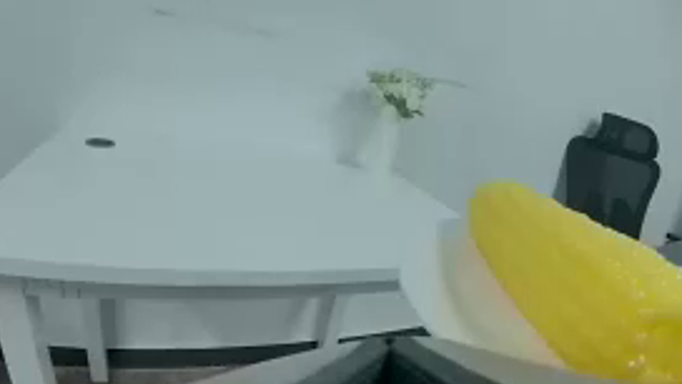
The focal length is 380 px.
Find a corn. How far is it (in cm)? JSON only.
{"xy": [645, 325], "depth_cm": 10.3}
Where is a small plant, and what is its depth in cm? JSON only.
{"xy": [407, 89], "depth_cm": 103.6}
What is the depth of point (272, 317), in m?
1.245
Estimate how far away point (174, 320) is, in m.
1.079
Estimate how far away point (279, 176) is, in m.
0.863
